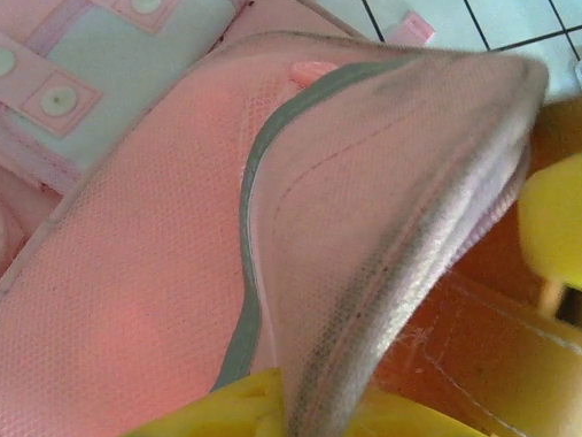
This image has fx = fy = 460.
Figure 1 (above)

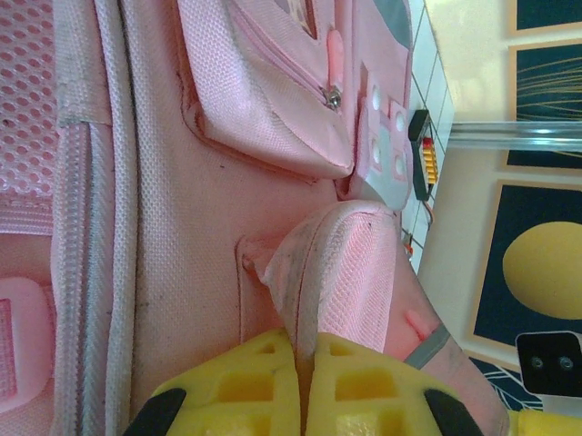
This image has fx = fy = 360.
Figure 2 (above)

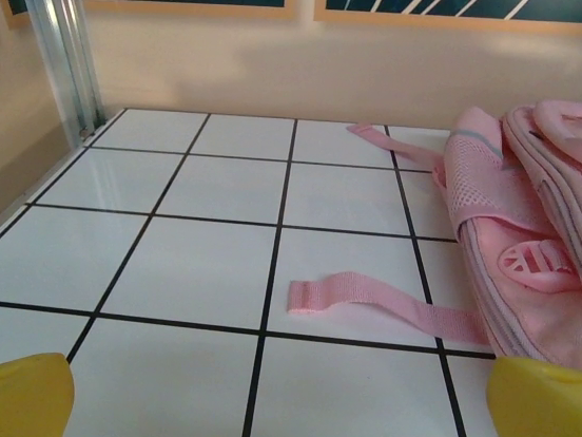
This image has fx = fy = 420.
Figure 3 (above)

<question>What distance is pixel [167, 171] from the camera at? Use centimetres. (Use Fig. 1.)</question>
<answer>16.4</answer>
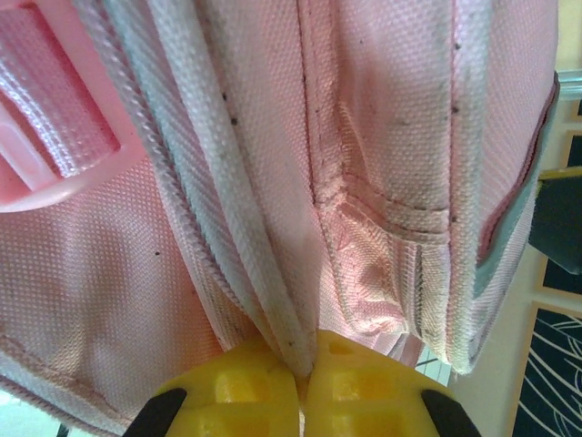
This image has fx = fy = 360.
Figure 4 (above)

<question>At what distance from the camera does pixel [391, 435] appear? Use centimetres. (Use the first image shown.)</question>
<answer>6.7</answer>
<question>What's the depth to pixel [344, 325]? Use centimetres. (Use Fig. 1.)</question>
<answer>6.6</answer>
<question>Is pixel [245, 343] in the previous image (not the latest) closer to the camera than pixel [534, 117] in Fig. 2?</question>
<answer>Yep.</answer>
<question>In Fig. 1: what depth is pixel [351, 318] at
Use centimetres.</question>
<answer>6.6</answer>
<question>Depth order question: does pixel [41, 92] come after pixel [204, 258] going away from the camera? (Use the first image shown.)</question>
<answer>Yep.</answer>
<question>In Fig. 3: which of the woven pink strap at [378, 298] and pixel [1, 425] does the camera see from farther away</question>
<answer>woven pink strap at [378, 298]</answer>
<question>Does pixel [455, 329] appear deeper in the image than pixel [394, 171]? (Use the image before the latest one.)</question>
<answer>Nope.</answer>
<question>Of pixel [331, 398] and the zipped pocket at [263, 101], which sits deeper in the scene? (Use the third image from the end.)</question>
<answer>zipped pocket at [263, 101]</answer>
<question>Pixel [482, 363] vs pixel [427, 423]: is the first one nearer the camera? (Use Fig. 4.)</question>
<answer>Nope.</answer>
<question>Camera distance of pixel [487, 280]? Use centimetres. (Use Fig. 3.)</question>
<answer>22.2</answer>
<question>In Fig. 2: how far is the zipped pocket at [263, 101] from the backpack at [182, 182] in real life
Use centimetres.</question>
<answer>3.5</answer>
